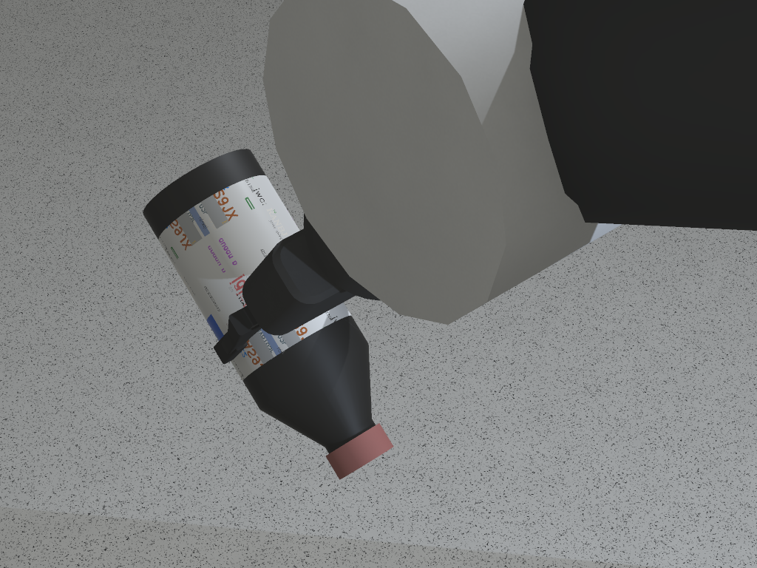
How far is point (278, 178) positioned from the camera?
2.27m

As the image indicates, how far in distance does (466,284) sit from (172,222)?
0.28m

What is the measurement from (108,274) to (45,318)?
0.410 feet

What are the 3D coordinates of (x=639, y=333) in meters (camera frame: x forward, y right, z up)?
(1.979, 0.371, -0.071)

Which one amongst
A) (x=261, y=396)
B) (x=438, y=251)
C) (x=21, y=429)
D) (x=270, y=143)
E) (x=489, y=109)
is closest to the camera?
(x=489, y=109)

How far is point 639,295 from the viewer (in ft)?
6.71

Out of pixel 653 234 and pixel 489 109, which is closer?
pixel 489 109

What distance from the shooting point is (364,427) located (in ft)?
2.14

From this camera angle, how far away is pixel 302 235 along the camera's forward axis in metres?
0.55

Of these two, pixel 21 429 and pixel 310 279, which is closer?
pixel 310 279

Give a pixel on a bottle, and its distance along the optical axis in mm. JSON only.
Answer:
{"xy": [296, 365], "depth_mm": 635}

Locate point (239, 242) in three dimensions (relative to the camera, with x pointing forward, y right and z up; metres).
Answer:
(0.641, -0.064, 0.019)

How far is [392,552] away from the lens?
1673 mm

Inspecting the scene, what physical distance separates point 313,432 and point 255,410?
48.05 inches

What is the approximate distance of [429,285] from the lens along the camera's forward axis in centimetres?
41.4

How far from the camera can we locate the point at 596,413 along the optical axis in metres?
1.85

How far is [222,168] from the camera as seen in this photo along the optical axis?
648mm

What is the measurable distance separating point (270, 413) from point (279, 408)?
0.01 metres
